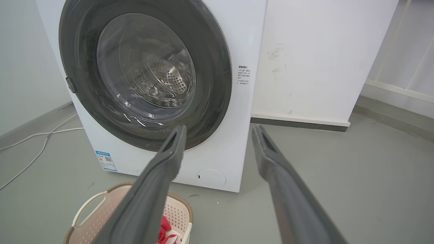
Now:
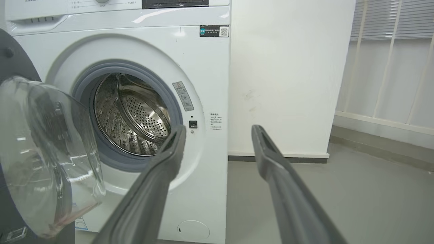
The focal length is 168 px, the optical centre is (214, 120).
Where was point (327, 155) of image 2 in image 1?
[348, 124]
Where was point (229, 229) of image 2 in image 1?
[242, 182]
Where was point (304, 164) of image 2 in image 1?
[322, 131]
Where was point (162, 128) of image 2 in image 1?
[181, 85]
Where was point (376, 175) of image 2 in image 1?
[396, 148]
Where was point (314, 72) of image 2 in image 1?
[352, 31]
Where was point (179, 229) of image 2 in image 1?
[199, 176]
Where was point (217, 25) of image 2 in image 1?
out of view
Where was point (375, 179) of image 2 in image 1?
[394, 151]
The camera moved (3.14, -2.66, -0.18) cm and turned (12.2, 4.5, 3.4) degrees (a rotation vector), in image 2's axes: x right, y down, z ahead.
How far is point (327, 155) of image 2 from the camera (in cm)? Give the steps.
Same point in image 1: (348, 124)
Lens distortion: small
With the camera's turn undone = (348, 124) rotated by (-12.2, -4.5, -3.4) degrees = (331, 152)
Parallax in x = 331 - 327 = 4 px, too small to triangulate
Depth by eye ≈ 108.0 cm
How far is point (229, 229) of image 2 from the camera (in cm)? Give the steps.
Same point in image 1: (242, 182)
Lens distortion: small
With the camera's turn undone = (242, 182) rotated by (-12.2, -4.5, -3.4) degrees = (236, 224)
Parallax in x = 236 - 229 = 7 px, too small to triangulate
Depth by eye ≈ 67.8 cm
